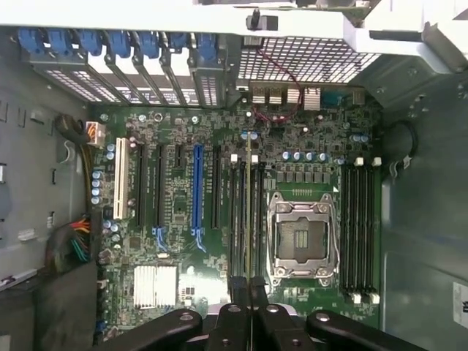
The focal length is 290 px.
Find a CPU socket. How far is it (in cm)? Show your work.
Pixel: (303, 246)
Endpoints: (302, 202), (302, 277)
Span in pixels = 277 - 202 = 75 px
Real span ≈ 8.2 cm
Distance = focal length × real span / span in pixels = 290 × 8.2 / 75 = 31.7 cm
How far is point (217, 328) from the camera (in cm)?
8.7
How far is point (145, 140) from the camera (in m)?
0.32
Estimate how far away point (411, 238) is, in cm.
27.5
